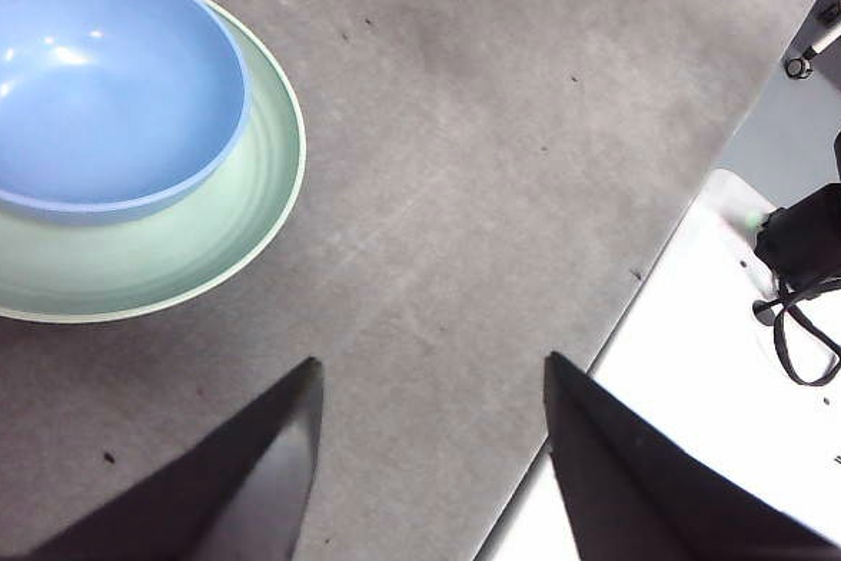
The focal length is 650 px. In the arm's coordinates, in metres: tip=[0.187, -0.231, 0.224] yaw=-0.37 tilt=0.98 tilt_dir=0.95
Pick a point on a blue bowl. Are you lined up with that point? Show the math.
Blue bowl: pixel (107, 82)
Spot straight below the gripper: (280, 529)
Gap right in the image ≈ -0.113 m
Gap up in the image ≈ 0.188 m
Image right, in the arm's axes = (cos(yaw), sin(yaw)) = (cos(-0.37), sin(-0.37)) = (0.932, -0.362)
Image up, in the arm's axes = (-sin(yaw), cos(yaw)) = (0.362, 0.932)
Move = gap right · image right + gap up · image up = -0.113 · (0.932, -0.362) + 0.188 · (0.362, 0.932) = (-0.037, 0.216) m
New position = tip + move = (0.187, -0.231) + (-0.037, 0.216) = (0.150, -0.015) m
Length of the move = √((-0.037)² + 0.216²) = 0.219 m
Lined up (within 0.02 m)? 0.219 ≥ 0.02, so no
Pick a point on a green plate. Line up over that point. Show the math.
Green plate: pixel (32, 271)
Spot straight below the gripper: (280, 529)
Gap right in the image ≈ -0.116 m
Gap up in the image ≈ 0.087 m
Image right, in the arm's axes = (cos(yaw), sin(yaw)) = (cos(-0.37), sin(-0.37)) = (0.932, -0.362)
Image up, in the arm's axes = (-sin(yaw), cos(yaw)) = (0.362, 0.932)
Move = gap right · image right + gap up · image up = -0.116 · (0.932, -0.362) + 0.087 · (0.362, 0.932) = (-0.077, 0.123) m
New position = tip + move = (0.187, -0.231) + (-0.077, 0.123) = (0.110, -0.108) m
Length of the move = √((-0.077)² + 0.123²) = 0.145 m
Lined up before moving (within 0.02 m)? 0.145 ≥ 0.02, so no
